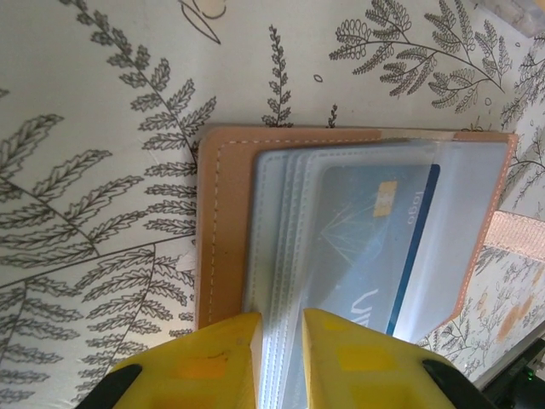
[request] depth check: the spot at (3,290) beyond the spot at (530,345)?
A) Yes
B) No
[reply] B
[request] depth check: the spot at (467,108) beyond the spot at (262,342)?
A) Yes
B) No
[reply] A
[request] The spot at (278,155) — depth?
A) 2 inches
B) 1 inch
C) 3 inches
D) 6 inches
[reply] C
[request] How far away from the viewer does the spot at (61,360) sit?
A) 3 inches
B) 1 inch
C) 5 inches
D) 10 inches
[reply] A
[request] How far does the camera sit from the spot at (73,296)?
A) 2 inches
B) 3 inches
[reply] B
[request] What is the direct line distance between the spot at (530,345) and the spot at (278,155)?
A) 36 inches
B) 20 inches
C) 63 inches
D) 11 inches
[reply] B
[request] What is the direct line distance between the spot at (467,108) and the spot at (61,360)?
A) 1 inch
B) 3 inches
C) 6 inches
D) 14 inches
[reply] C
